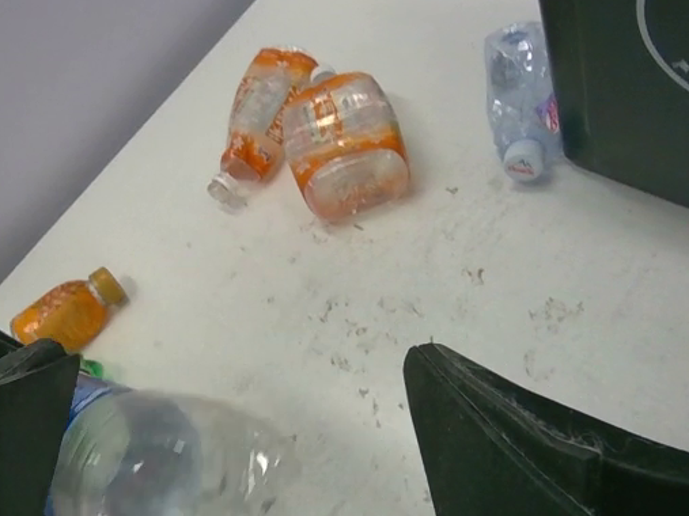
From where the picture was taken, the spot at (427, 447) is about 13.7 cm away.
The straight-line distance between the spot at (287, 372) and the spot at (46, 380) is 40.4 cm.
The camera sees the spot at (214, 352) at a depth of 55.1 cm.
The estimated distance from the spot at (677, 198) to the spot at (427, 447) is 42.8 cm.
Seen from the camera, the spot at (143, 346) lies at a depth of 58.1 cm.
